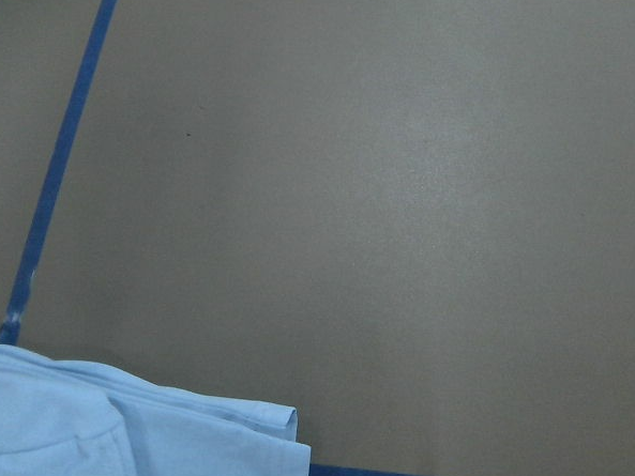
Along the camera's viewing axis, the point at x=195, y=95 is 321mm out.
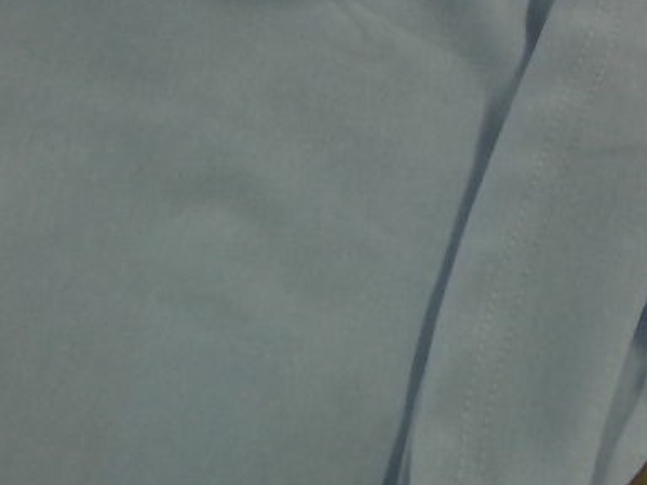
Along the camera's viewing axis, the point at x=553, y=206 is 203mm out.
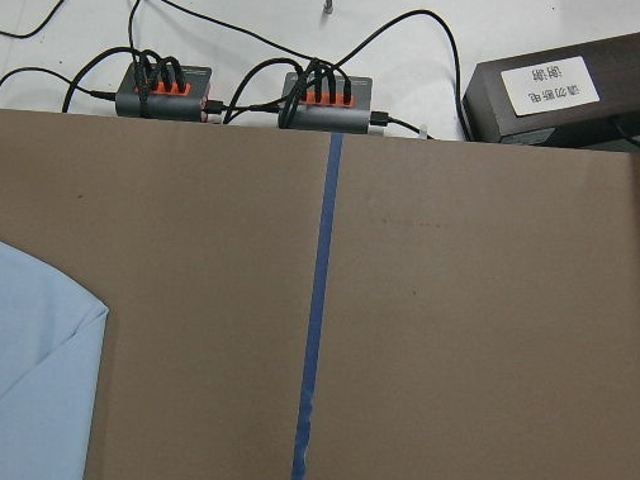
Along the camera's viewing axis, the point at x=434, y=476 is 432mm out.
